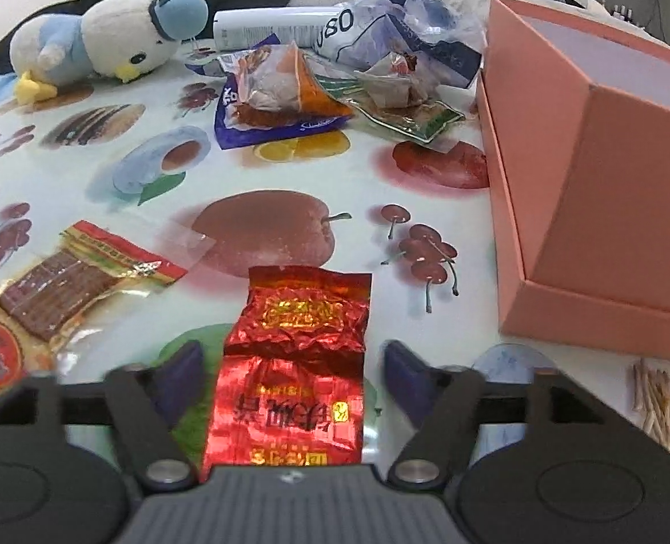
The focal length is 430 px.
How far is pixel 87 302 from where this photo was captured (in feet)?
0.600

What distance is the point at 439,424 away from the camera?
0.238 ft

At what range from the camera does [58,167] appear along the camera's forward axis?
28.7 cm

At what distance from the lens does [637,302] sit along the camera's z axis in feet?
0.503

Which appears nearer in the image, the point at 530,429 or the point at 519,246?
the point at 530,429

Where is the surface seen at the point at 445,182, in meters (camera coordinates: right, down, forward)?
(0.078, -0.062, 0.286)

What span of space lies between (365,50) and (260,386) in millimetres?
386

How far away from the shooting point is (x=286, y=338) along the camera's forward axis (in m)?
0.143

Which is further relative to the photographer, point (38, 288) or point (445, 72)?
point (445, 72)

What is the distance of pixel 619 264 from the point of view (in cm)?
14.5

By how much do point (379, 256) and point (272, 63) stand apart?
0.209 metres

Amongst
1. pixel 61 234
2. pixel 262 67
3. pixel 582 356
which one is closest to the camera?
pixel 582 356

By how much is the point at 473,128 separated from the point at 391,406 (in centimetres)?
29.6

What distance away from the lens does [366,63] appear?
1.351ft

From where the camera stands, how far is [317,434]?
0.122m

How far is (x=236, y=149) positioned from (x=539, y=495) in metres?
0.305

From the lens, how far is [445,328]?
18.9 cm

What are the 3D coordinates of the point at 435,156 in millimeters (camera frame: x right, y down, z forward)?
(79, -88, 314)

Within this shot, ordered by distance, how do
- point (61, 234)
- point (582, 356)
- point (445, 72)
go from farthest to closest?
1. point (445, 72)
2. point (61, 234)
3. point (582, 356)

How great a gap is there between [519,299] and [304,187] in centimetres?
15.7

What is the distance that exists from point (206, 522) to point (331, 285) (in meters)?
0.121

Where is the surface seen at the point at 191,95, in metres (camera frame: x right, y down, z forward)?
(-0.144, -0.180, 0.388)
